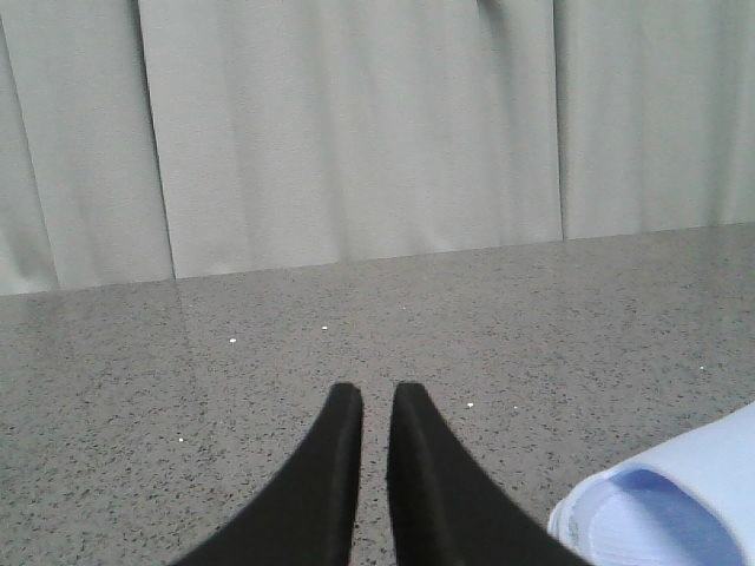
How far off are the gripper fingertips from the slipper at [675, 506]? Give it in mm.
172 millimeters
